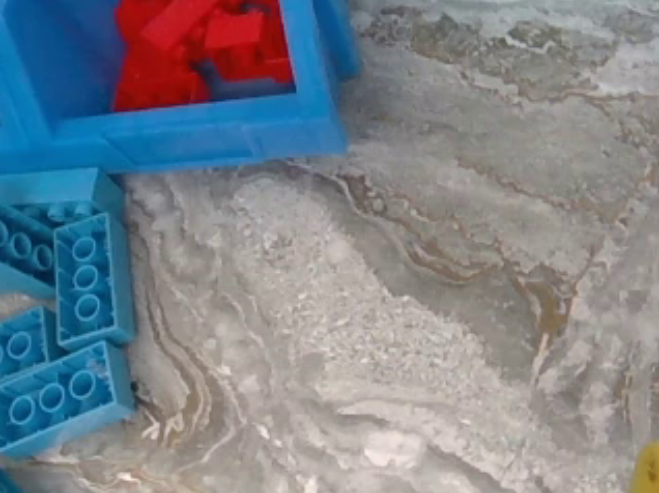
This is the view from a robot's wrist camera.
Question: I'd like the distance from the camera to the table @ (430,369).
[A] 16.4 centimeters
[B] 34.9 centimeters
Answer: [B]

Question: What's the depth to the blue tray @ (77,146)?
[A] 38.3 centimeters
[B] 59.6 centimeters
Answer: [A]

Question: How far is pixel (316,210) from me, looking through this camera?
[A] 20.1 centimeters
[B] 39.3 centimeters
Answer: [B]

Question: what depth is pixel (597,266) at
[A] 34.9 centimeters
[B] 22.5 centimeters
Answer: [A]

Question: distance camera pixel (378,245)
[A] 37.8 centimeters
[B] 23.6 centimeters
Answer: [A]

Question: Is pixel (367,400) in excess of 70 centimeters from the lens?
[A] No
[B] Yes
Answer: [A]

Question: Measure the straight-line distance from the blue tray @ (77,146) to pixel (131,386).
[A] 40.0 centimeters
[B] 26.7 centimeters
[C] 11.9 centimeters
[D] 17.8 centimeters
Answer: [C]

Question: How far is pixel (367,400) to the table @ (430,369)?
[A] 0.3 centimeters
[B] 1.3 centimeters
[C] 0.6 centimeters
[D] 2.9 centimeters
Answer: [D]

